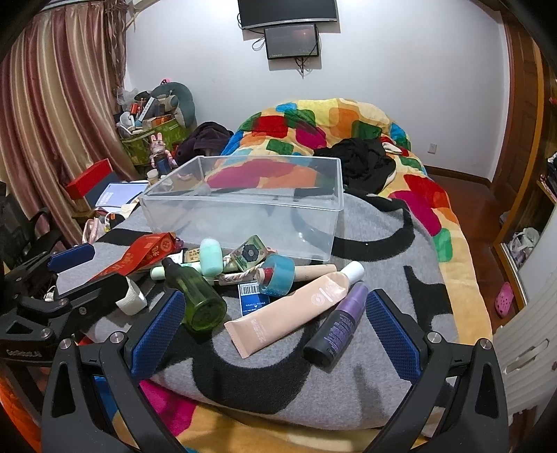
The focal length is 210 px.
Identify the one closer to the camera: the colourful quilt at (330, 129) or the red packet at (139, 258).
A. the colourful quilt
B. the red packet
B
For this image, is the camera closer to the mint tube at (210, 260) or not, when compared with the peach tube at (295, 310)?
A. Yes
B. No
B
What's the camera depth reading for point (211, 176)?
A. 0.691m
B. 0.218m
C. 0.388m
C
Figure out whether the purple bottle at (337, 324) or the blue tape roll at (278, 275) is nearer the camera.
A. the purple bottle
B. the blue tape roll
A
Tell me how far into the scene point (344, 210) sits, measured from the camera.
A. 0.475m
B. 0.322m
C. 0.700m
B
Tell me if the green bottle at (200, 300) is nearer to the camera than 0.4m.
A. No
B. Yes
B
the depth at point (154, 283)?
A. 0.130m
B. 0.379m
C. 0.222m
C
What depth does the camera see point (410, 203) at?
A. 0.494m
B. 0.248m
A
